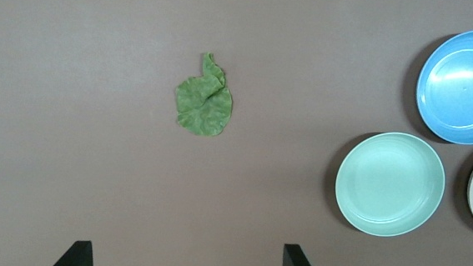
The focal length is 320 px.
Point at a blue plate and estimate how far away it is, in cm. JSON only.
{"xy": [445, 76], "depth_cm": 57.6}
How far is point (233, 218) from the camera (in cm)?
63.4
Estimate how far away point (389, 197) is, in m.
0.608
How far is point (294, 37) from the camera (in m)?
0.580
